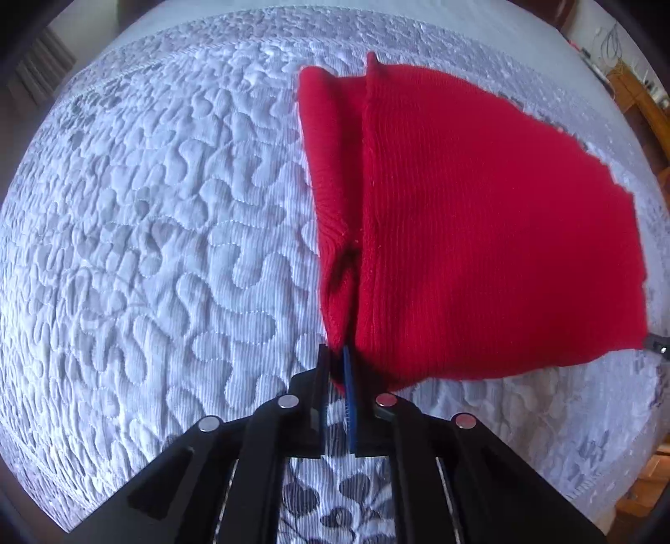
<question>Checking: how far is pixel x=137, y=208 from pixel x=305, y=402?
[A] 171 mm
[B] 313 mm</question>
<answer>[A]</answer>
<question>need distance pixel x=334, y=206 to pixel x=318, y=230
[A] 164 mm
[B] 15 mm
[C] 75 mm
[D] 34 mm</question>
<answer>[B]</answer>
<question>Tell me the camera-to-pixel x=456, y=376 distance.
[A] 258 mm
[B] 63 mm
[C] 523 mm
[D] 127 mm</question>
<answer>[D]</answer>
